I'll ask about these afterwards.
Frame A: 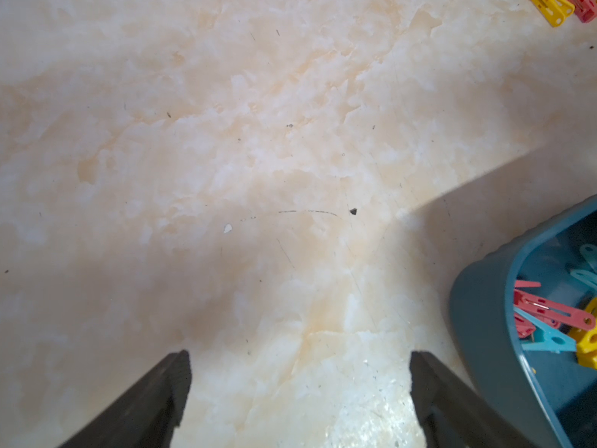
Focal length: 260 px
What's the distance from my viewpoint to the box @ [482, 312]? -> 16.1 centimeters
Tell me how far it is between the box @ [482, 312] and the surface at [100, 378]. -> 23.8 centimeters
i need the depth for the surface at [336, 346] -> 18.1 centimeters
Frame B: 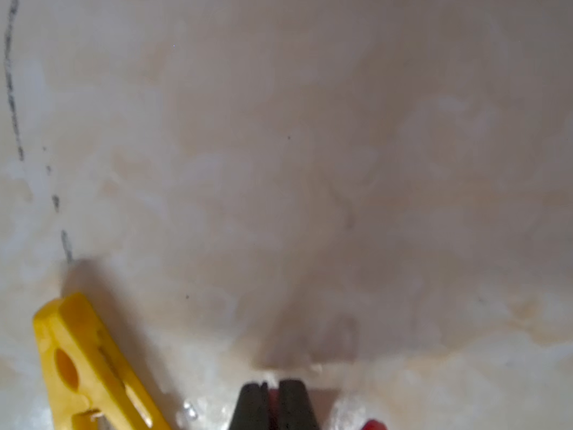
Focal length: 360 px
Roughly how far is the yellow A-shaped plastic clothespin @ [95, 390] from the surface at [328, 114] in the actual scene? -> 9.1 centimeters
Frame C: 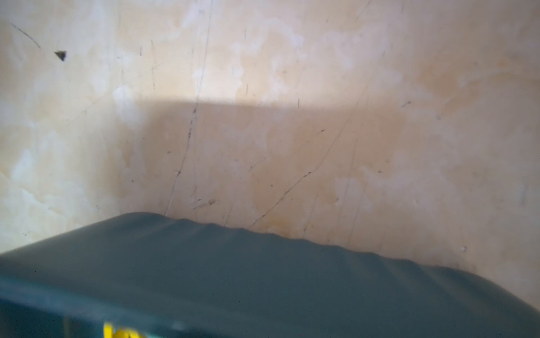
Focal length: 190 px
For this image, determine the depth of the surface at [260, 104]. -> 9.7 centimeters
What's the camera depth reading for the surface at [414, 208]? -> 9.2 centimeters
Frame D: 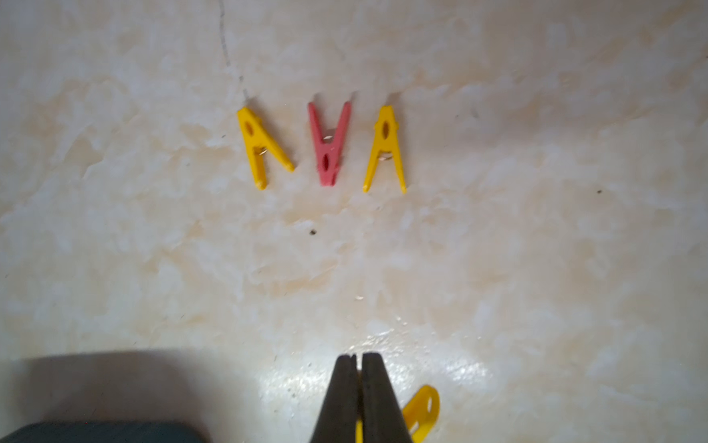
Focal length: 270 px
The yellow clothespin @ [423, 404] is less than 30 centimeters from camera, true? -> Yes
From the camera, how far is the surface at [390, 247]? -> 19.8 centimeters
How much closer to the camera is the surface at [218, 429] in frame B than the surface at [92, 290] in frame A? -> 5.5 centimeters
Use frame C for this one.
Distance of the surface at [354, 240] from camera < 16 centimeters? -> Yes
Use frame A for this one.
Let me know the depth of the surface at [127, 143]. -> 18.9 centimeters
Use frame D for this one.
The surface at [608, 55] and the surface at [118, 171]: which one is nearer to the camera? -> The surface at [608, 55]
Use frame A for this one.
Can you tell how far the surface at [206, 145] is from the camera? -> 19.9 centimeters
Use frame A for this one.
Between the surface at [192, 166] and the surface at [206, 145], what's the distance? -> 2.0 centimeters
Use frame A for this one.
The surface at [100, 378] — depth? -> 15.4 centimeters
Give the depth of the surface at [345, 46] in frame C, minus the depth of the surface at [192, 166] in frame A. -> -10.5 centimeters
